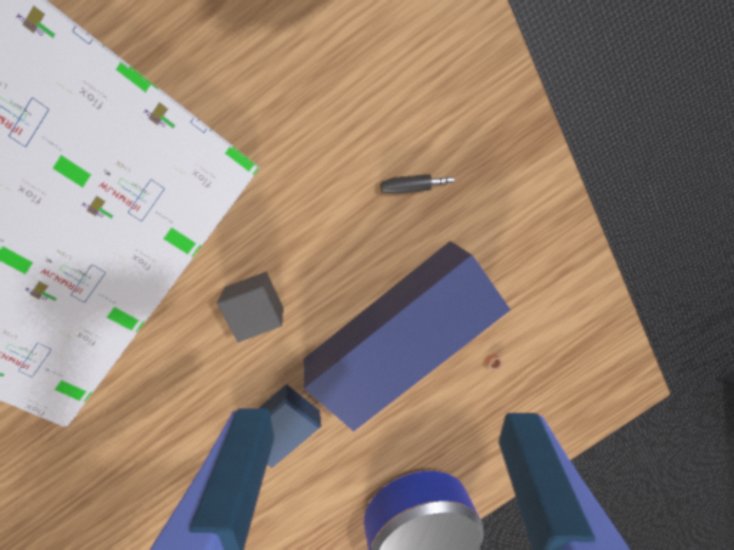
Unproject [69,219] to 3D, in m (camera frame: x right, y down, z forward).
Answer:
(-0.140, -0.026, 0.175)

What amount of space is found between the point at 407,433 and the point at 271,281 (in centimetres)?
15.0

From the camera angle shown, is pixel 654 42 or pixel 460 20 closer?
pixel 460 20

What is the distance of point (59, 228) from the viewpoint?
6.93 inches

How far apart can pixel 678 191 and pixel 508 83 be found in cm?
120.7

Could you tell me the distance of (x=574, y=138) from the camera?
0.965 m

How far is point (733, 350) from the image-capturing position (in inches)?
52.45

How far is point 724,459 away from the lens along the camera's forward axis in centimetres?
153.9

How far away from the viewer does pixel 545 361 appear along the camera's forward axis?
0.883 feet

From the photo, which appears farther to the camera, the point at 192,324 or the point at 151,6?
the point at 192,324

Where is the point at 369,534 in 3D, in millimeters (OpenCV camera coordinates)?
(2, 185, 265)

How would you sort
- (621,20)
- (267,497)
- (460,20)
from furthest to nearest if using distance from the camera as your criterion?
1. (621,20)
2. (267,497)
3. (460,20)

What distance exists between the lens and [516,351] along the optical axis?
10.30 inches

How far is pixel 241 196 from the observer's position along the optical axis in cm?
19.6

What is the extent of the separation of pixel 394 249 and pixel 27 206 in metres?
0.180

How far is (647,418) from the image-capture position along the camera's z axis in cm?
137.4

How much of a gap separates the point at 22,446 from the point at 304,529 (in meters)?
0.192
